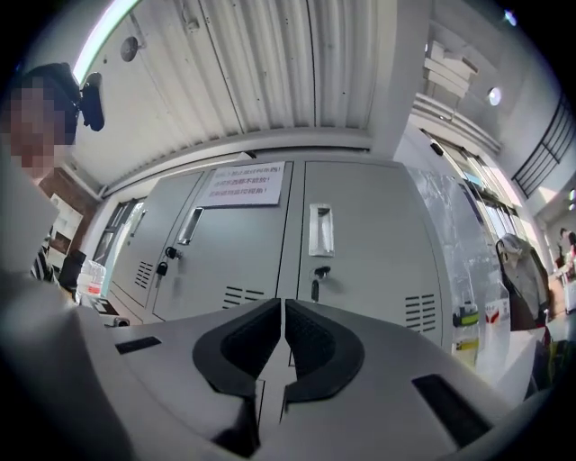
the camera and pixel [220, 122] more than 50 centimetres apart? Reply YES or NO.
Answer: YES
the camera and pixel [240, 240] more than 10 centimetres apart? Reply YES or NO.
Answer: YES
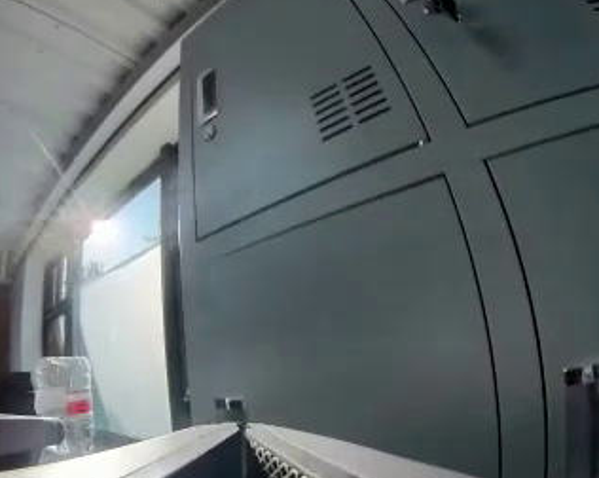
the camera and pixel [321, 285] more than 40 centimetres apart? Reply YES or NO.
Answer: NO
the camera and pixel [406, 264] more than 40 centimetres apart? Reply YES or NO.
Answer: NO
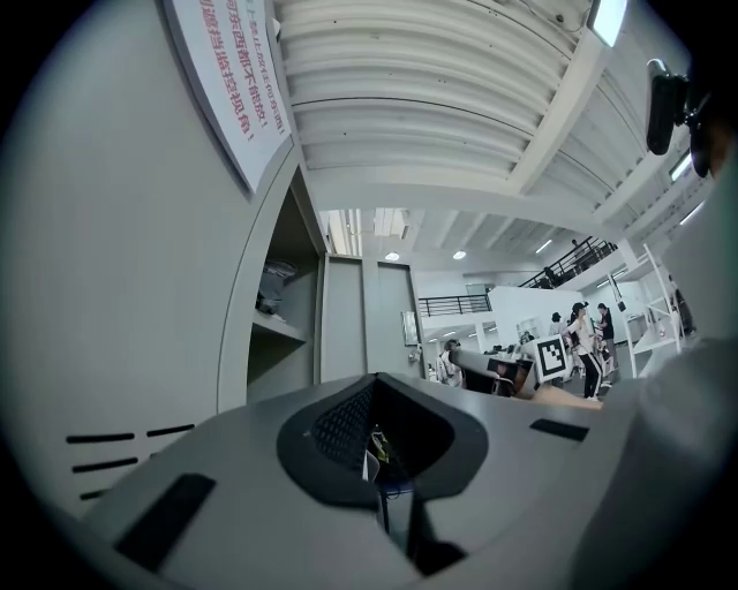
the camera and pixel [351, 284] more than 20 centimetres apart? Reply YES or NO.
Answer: YES
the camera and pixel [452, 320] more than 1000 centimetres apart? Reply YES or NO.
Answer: NO
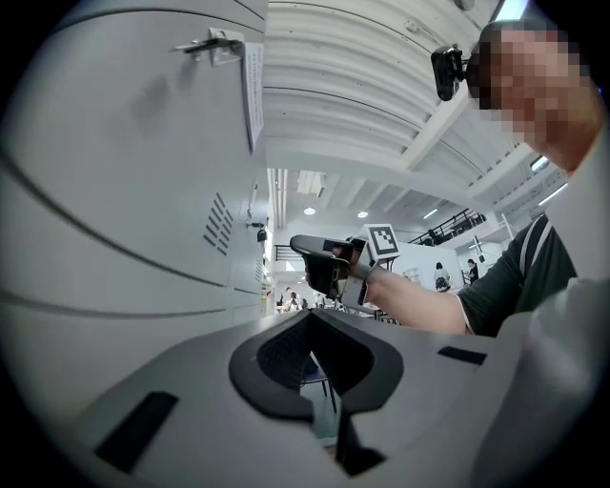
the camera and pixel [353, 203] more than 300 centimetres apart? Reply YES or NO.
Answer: YES
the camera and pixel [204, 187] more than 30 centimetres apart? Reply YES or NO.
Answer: NO
